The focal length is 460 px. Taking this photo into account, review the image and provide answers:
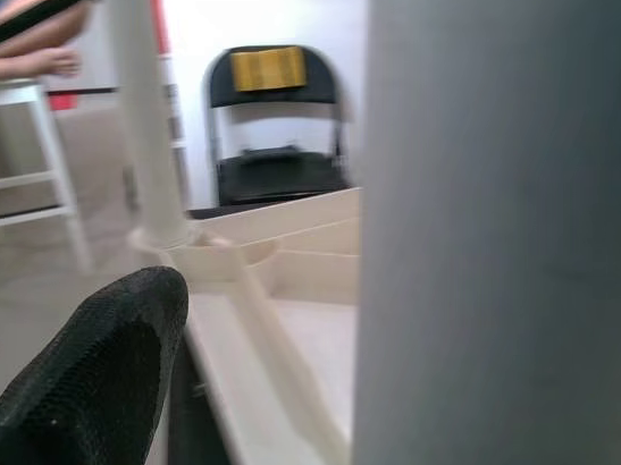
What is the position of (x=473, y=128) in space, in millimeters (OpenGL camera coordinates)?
(18, 12, -52)

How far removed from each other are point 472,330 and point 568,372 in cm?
2.0

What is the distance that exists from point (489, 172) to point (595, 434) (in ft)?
0.16

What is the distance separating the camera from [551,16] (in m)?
0.07

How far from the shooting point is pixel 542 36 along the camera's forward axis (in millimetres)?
68

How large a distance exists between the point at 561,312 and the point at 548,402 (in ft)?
0.05

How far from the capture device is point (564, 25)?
0.07 metres

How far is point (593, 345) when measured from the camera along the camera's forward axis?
6.7 centimetres

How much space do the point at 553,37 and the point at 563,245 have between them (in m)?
0.03

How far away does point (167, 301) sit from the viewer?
0.08 metres

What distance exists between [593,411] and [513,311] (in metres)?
0.02

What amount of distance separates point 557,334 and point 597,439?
2.2 cm

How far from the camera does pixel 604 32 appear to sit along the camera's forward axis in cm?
5.4

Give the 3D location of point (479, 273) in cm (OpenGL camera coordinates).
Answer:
(2.3, -0.6, -6.2)

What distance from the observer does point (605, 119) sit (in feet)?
0.17

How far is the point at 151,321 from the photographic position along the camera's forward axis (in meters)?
0.07

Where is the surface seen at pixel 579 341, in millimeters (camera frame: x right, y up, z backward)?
(38, -16, -67)

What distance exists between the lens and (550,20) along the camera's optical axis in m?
0.07
